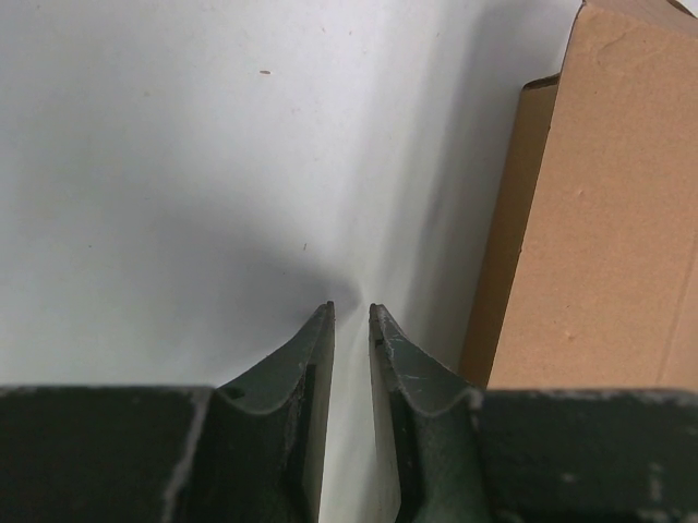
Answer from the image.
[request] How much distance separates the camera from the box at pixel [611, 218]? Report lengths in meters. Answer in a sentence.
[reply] The box at pixel [611, 218] appears at a camera distance of 0.136 metres.
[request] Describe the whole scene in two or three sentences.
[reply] The view looks past two dark, pointed gripper fingers toward a whitish surface marked with a few small specks. A brown cardboard box fills much of the right side and is cut off by the edge of the frame. Soft shadows fall on the surface near the fingertips and beside the box, and nothing is held between the fingers.
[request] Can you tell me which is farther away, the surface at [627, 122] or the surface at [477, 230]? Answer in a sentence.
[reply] Of the surface at [627, 122] and the surface at [477, 230], the one with the larger depth is the surface at [477, 230].
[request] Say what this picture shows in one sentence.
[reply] A dark two-fingered gripper hovers with its jaws slightly apart over a pale surface, with part of a brown cardboard box on the right.
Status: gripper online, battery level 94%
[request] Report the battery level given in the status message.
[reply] The battery level is 94%.
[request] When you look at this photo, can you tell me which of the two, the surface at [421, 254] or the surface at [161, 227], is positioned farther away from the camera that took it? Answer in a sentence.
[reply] Comparing how far the surface at [421, 254] and the surface at [161, 227] are from the camera, the farther is the surface at [421, 254].
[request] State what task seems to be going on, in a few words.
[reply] Unclear, possibly moving above a work surface
